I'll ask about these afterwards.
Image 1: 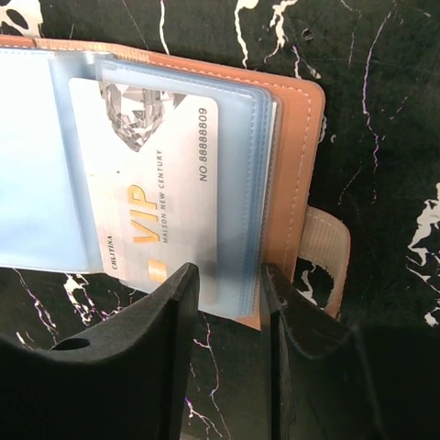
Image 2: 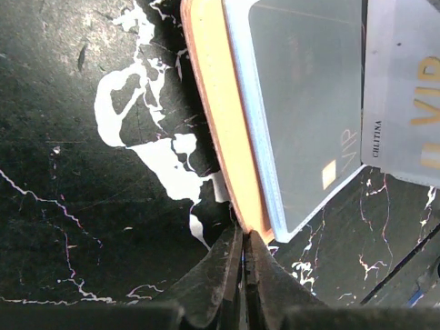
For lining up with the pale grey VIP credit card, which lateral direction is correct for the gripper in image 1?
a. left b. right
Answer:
a
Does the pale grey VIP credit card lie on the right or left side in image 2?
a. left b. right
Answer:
b
